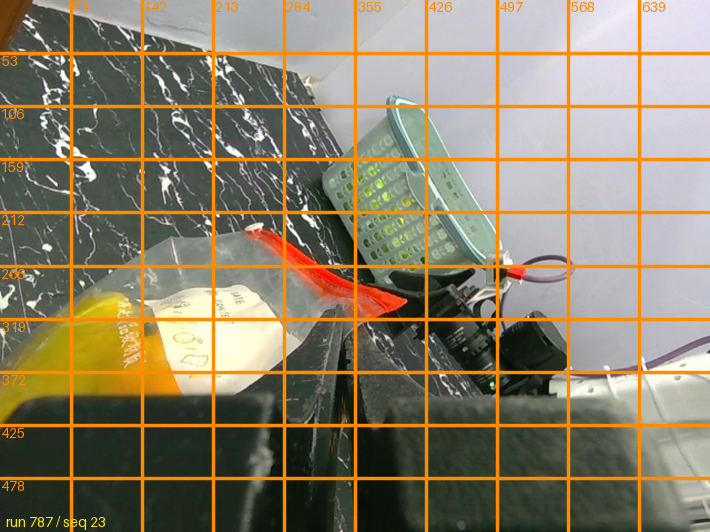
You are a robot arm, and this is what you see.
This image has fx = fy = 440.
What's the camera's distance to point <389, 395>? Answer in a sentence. That's 8.0cm.
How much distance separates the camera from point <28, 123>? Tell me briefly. About 36.1cm.
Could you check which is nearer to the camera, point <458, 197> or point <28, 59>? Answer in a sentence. It looks like point <28, 59> is nearer.
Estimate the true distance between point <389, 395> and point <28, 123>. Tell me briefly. Looks like 42.0cm.
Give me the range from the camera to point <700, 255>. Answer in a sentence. That's 67.5cm.
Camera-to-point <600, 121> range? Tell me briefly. Roughly 70.8cm.
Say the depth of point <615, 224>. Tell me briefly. About 72.4cm.
